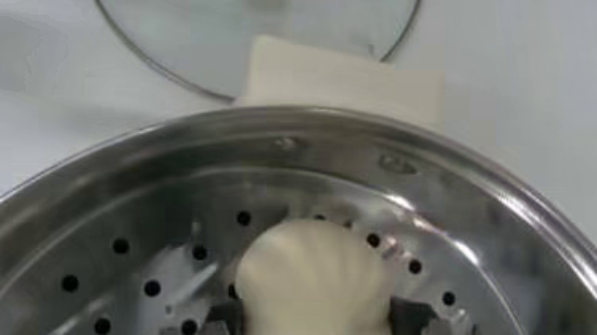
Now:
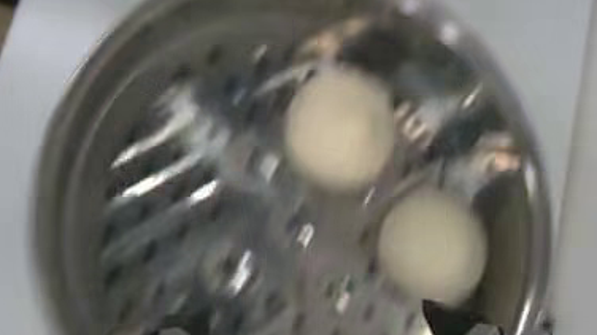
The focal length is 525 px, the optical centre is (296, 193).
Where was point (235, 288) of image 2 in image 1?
out of view
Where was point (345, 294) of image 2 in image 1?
out of view
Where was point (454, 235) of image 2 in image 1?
out of view
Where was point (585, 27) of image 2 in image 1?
out of view
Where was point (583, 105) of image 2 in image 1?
out of view
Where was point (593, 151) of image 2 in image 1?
out of view
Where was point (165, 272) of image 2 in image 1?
out of view
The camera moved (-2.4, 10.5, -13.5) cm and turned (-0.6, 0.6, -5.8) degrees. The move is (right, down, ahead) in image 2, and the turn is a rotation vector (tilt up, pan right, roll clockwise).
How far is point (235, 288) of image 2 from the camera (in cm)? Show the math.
In image 1: out of view, so can't triangulate
Depth by eye ≈ 34.0 cm
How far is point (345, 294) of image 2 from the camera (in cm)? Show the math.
In image 1: out of view, so can't triangulate
Depth by eye ≈ 35.6 cm
